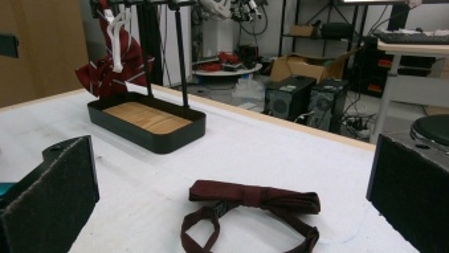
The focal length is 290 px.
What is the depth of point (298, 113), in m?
1.688
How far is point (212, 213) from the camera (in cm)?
26.1
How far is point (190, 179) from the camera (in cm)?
33.3
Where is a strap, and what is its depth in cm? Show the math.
Position in the image: (286, 203)
Edge pixels: (182, 237), (318, 237)
Apparent size = 318 - 182 = 136 px
Actual size ≈ 10.8 cm
Distance = focal length * actual size / apparent size = 290 * 10.8 / 136 = 23.0 cm
